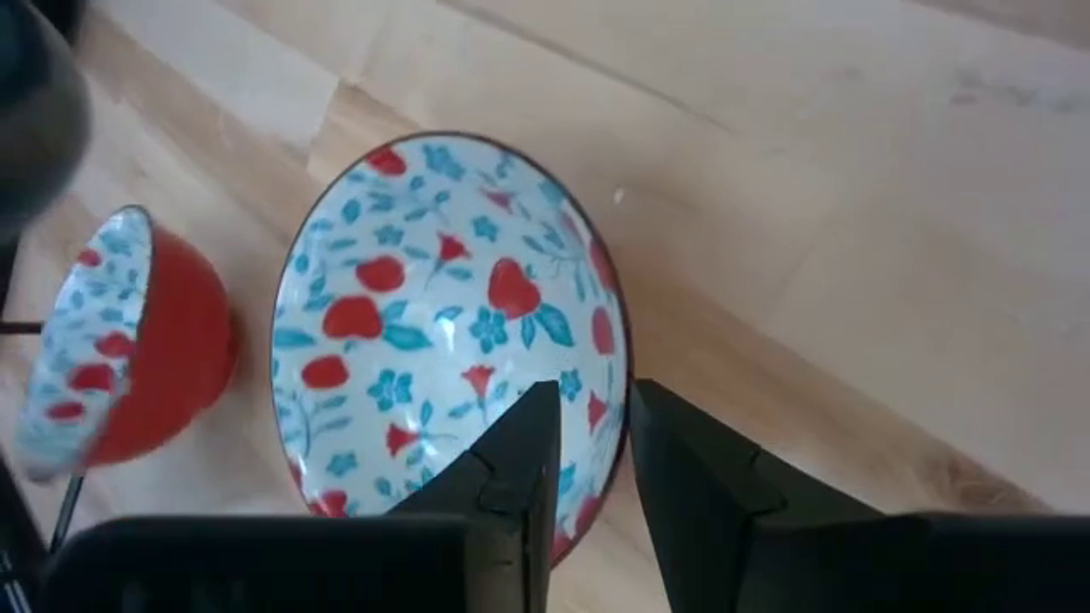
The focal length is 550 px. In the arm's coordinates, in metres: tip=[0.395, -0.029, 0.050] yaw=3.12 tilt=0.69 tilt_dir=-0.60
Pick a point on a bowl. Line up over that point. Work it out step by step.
Bowl: at (157, 331)
Spot straight below the gripper: (702, 378)
Error right in the picture: about -0.189 m
Error up in the picture: about 0.012 m
Picture right, in the arm's axes = (cos(yaw), sin(yaw)) = (cos(3.12), sin(3.12)) = (-1.000, 0.022)
Picture up, in the arm's axes = (-sin(yaw), cos(yaw)) = (-0.022, -1.000)
Move = error right * picture right + error up * picture up = -0.189 * (-1.000, 0.022) + 0.012 * (-0.022, -1.000) = (0.189, -0.016) m
New position = tip + move = (0.395, -0.029) + (0.189, -0.016) = (0.584, -0.045) m
Length of the move = sqrt(0.189^2 + (-0.016)^2) = 0.190 m
Lined up before moving (within 0.02 m)? 0.190 >= 0.02, so no
